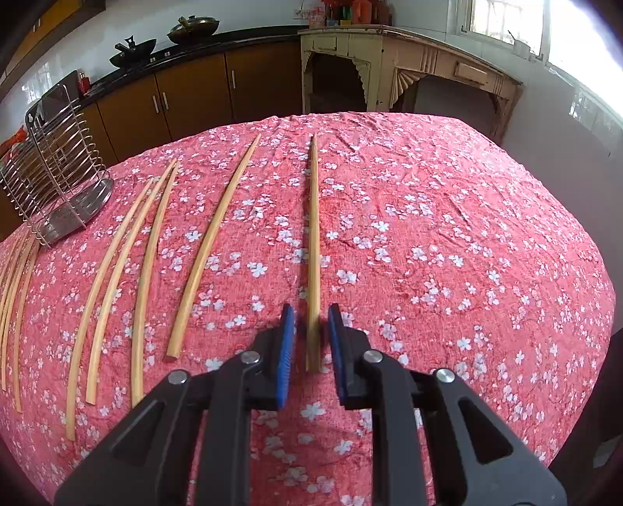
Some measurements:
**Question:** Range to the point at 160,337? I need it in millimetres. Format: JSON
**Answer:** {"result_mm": 114}

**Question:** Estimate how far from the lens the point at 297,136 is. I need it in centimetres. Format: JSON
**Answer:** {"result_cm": 26.4}

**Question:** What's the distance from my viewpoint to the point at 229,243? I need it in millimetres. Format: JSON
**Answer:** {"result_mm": 157}

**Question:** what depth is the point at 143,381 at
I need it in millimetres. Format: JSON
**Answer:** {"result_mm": 95}

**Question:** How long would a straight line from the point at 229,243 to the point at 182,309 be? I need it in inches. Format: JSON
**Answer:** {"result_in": 2.2}

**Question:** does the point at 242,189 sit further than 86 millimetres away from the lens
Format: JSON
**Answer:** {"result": true}

